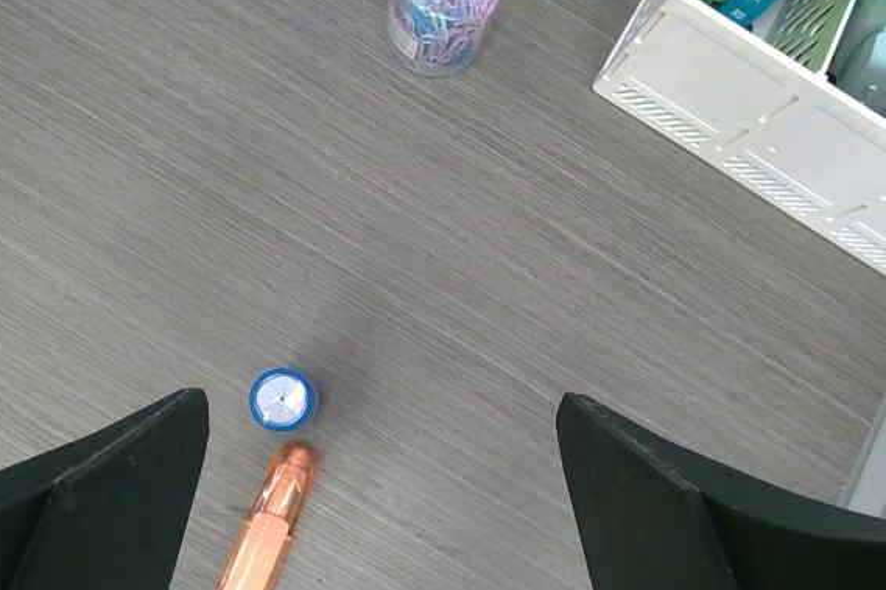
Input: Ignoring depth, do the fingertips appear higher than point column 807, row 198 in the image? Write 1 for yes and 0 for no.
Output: 0.
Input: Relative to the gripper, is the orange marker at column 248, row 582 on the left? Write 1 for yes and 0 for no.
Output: 1
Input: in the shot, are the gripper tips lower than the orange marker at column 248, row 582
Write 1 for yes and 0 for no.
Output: 0.
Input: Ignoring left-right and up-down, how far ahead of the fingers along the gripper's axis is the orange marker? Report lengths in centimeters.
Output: To be level with the orange marker, the gripper must still advance 1.4 centimeters.
